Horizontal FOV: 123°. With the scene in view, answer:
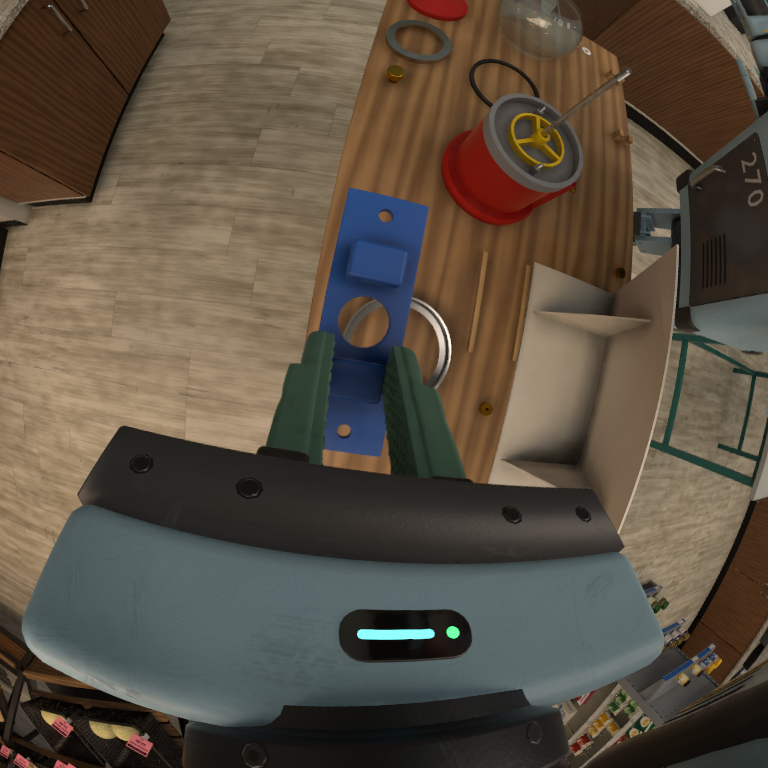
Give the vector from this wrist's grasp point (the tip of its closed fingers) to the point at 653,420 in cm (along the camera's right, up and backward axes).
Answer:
(30.4, -5.0, -16.0)

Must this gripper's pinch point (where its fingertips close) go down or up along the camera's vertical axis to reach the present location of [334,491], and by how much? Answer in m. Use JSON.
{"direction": "down", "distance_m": 0.030}

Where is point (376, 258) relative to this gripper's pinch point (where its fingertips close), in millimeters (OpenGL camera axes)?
(8, 41, 10)

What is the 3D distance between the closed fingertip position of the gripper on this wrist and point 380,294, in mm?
30

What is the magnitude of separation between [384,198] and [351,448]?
11.6 cm

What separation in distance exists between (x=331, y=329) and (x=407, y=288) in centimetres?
3.8

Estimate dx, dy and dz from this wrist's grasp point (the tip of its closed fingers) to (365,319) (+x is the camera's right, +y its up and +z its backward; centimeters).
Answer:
(-1.6, 8.2, -35.6)

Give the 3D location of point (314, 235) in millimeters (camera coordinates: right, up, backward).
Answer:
(-251, 537, -1204)

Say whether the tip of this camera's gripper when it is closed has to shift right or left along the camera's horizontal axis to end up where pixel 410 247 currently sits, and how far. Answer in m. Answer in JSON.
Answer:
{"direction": "right", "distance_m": 0.023}

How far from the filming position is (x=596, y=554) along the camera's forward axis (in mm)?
61

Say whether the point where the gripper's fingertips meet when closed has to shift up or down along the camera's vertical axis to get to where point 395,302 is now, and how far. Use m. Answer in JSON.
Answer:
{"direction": "up", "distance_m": 0.026}

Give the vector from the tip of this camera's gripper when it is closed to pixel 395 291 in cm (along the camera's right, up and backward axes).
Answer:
(1.6, 3.1, -0.3)

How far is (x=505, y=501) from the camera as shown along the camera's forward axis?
69 millimetres

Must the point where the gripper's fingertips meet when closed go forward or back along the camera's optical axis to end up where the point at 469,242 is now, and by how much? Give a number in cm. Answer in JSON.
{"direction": "forward", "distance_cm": 36.4}

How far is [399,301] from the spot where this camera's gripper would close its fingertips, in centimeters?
3.2

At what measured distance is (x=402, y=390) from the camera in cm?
12.1

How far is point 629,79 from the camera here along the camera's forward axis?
1.027 meters

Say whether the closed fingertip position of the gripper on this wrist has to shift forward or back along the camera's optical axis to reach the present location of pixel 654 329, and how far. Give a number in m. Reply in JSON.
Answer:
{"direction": "forward", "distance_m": 0.196}

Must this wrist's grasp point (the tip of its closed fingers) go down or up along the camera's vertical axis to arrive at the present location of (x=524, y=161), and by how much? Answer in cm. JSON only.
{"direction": "up", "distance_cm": 27.5}

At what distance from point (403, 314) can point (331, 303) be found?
3.2 cm
